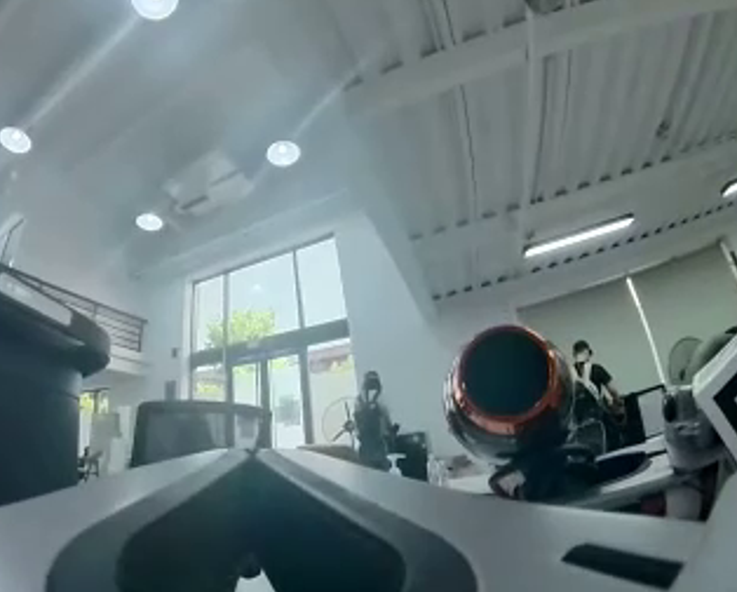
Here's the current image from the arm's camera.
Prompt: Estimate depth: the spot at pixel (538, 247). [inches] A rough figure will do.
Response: Looks like 143 inches.

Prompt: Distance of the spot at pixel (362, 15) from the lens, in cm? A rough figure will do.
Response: Approximately 144 centimetres.

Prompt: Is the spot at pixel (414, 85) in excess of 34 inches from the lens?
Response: yes

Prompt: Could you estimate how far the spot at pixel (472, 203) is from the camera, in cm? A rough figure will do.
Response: Close to 316 centimetres.

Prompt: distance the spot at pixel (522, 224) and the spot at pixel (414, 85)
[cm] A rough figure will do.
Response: It comes to 199 centimetres.

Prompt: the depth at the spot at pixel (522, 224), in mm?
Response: The depth is 3297 millimetres.

